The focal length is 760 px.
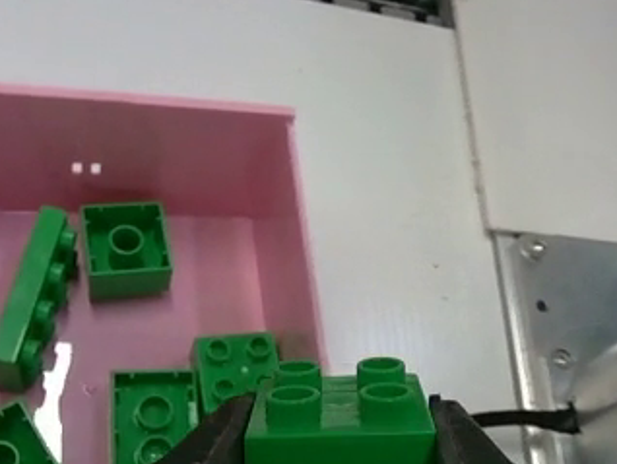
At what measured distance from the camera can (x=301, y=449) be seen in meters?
0.119

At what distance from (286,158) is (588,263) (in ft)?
0.598

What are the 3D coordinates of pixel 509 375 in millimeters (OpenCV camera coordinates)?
(95, 67, 347)

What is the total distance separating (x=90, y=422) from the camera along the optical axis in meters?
0.290

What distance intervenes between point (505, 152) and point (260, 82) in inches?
5.28

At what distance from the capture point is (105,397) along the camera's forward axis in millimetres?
297

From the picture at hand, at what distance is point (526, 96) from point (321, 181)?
14.3 centimetres

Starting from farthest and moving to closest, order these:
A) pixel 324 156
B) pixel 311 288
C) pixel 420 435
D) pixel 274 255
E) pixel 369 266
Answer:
pixel 324 156
pixel 369 266
pixel 274 255
pixel 311 288
pixel 420 435

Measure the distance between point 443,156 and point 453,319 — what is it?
0.312ft

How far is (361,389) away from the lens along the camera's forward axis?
0.132 m

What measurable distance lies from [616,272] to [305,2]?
0.223m

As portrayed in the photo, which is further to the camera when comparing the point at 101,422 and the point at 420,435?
the point at 101,422

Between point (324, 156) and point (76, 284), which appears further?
point (324, 156)

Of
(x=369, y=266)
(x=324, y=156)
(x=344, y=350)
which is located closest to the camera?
(x=344, y=350)

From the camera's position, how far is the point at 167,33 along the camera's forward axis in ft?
1.312

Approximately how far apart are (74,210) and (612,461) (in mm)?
250

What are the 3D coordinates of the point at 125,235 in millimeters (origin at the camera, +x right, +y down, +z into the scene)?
(-72, 2, 313)

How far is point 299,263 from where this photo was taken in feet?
0.913

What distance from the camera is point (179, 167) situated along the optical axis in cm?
31.7

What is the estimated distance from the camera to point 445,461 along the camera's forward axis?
11.0 cm

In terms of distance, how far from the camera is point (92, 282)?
0.987 feet

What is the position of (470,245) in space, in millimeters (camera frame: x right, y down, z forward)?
(82, 7, 380)

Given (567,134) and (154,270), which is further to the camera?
(567,134)
